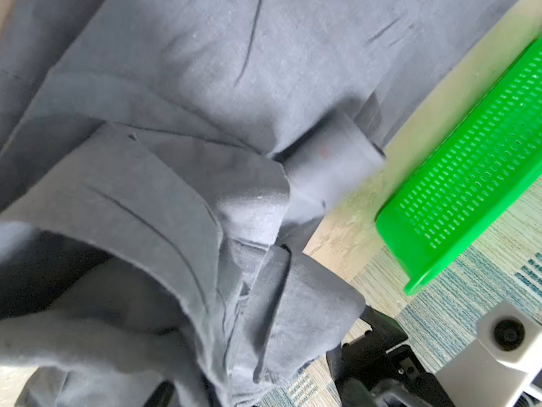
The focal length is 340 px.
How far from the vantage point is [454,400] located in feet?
0.757

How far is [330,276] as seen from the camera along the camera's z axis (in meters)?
0.218

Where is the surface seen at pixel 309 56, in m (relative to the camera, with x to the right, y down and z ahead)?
(0.015, -0.056, 0.139)

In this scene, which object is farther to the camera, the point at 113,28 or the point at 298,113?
the point at 298,113

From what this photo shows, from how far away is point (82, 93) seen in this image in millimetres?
105

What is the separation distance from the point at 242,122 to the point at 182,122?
2.7cm

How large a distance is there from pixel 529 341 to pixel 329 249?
0.252 m

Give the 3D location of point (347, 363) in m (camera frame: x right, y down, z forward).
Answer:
(0.058, 0.116, 0.260)

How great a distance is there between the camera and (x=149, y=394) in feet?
0.436

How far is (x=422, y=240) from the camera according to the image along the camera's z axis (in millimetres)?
423

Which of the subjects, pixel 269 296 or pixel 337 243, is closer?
pixel 269 296

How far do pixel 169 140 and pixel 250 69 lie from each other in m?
0.039

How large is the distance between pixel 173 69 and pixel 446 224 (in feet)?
1.281

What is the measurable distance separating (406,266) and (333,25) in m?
0.361

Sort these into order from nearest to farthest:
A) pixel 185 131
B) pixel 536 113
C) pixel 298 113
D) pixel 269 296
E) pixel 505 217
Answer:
pixel 185 131, pixel 298 113, pixel 269 296, pixel 536 113, pixel 505 217

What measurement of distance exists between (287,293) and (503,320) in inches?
5.83

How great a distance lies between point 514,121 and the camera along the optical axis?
0.400 m

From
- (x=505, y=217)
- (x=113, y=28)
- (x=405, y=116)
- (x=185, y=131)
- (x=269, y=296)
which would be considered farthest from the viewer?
(x=505, y=217)

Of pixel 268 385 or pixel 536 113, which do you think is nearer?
pixel 268 385

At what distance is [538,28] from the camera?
1.336 feet

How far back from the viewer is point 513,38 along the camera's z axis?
373mm

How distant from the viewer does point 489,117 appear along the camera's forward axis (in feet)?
1.368

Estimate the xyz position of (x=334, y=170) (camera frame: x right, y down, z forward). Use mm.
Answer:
(34, -17, 185)
